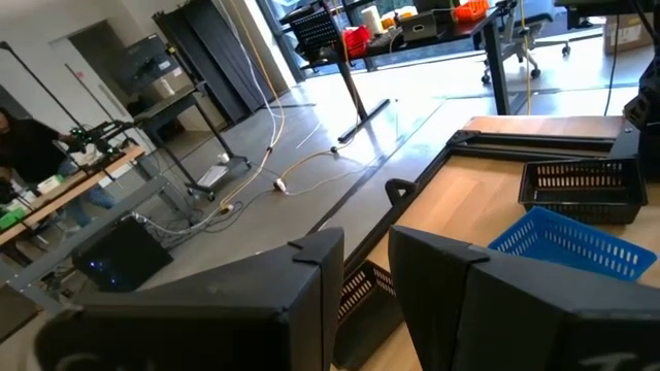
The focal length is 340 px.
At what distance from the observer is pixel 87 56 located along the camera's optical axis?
415.8 cm

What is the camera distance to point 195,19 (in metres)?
4.71

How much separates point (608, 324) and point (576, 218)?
623mm

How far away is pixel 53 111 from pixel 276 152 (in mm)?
2626

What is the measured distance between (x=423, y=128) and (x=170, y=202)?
281.5 cm

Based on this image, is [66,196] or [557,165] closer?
[557,165]

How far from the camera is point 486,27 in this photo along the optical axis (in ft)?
6.97

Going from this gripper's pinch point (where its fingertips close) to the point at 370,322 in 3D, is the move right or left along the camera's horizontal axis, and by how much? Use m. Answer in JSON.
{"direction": "right", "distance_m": 0.052}

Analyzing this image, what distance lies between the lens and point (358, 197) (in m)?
2.67

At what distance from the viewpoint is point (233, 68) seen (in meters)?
5.11

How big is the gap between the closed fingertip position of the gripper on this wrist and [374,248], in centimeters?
59.1

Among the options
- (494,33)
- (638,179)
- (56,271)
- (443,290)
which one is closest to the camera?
(443,290)

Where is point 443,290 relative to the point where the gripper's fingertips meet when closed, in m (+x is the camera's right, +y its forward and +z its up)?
(0.012, -0.043, -0.001)

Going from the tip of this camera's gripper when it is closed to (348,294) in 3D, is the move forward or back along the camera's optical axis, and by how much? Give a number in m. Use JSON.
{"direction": "forward", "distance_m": 0.503}

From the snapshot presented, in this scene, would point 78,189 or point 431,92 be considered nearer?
point 78,189

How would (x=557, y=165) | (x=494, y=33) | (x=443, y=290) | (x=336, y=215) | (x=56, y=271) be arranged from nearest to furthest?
(x=443, y=290) → (x=557, y=165) → (x=494, y=33) → (x=336, y=215) → (x=56, y=271)

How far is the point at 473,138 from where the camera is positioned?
2.764 feet

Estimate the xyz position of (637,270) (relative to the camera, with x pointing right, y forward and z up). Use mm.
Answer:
(384, 417, -102)

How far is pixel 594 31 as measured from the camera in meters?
2.81

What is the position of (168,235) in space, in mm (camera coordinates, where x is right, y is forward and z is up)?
(-1715, 3458, -473)

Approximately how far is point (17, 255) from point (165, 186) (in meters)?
1.37

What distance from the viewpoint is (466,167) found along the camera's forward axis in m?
0.79

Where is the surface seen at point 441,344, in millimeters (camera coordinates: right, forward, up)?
(21, 65, -30)

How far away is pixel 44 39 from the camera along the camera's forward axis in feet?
12.70

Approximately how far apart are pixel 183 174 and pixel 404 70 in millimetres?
3268

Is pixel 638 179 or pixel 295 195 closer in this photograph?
pixel 638 179

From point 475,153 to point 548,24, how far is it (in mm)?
2957
